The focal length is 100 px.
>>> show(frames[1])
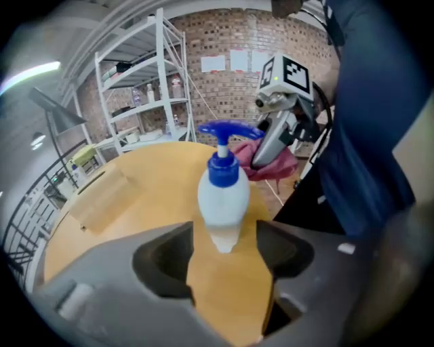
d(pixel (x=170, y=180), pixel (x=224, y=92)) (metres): 1.30
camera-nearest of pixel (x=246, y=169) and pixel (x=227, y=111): pixel (x=246, y=169)
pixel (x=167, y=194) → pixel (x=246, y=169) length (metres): 0.23
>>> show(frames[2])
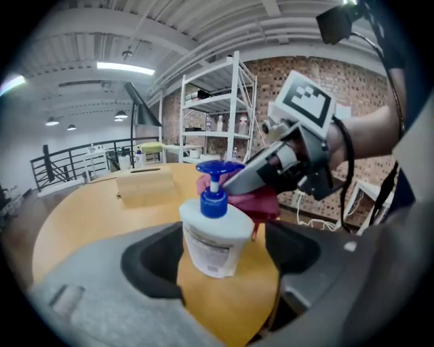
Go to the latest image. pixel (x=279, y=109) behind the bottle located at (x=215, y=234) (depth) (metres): 0.03
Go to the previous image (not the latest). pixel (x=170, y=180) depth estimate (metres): 0.32
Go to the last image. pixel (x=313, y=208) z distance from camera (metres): 1.09
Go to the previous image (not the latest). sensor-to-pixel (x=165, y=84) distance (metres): 0.62
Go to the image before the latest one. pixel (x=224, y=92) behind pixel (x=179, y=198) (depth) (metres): 0.84
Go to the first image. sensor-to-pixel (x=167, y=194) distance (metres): 0.27
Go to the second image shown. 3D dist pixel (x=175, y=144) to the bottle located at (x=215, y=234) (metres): 2.35
